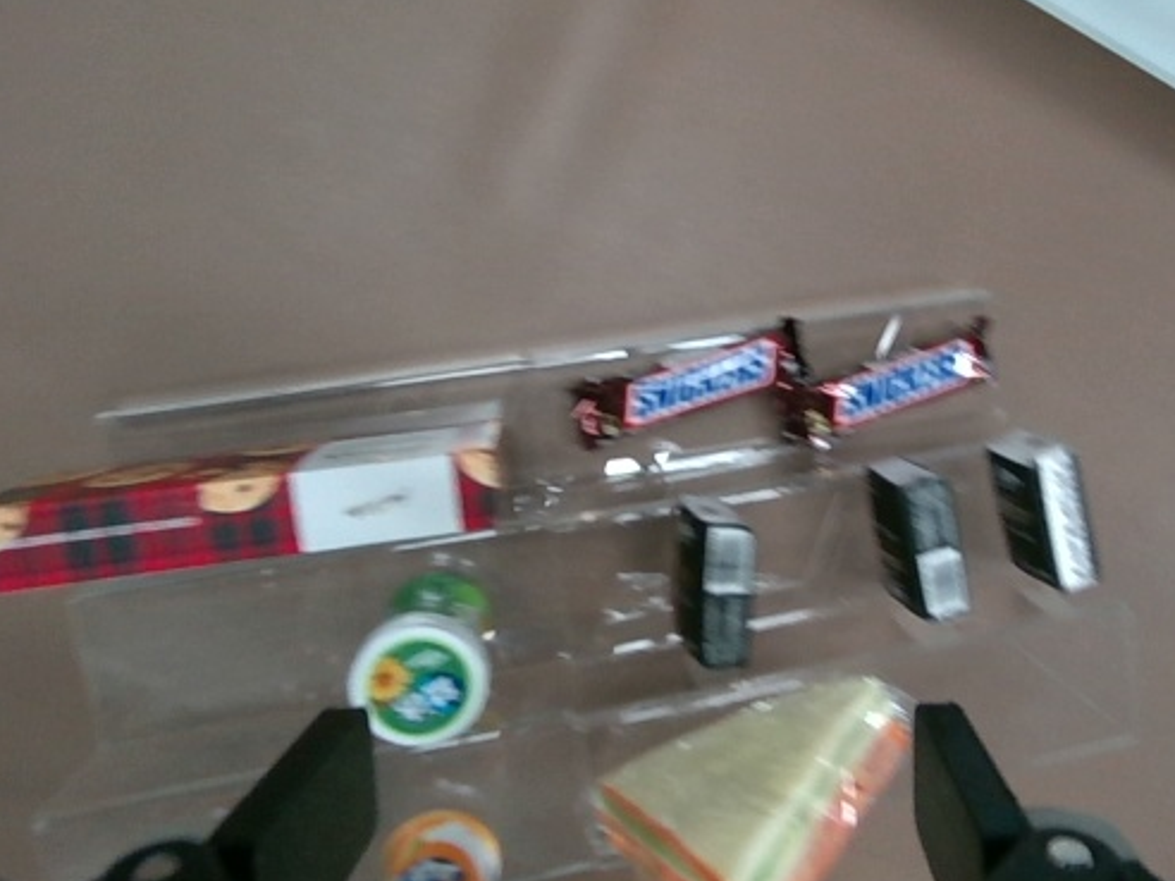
<question>The small black box at [920, 552] length?</question>
<answer>Roughly 3.1 inches.</answer>
<question>Give me the direct distance from the small black box at [920, 552] to the red cookie box at [409, 485].</question>
<answer>Roughly 9.9 inches.</answer>
<question>What distance is the small black box at [920, 552] from the camera at?</question>
<answer>Roughly 17.9 inches.</answer>
<question>Not the length, the width: how wide is the small black box at [920, 552]?</question>
<answer>Roughly 1.7 inches.</answer>
<question>Quick one: depth of the red cookie box at [409, 485]?</question>
<answer>Roughly 17.3 inches.</answer>
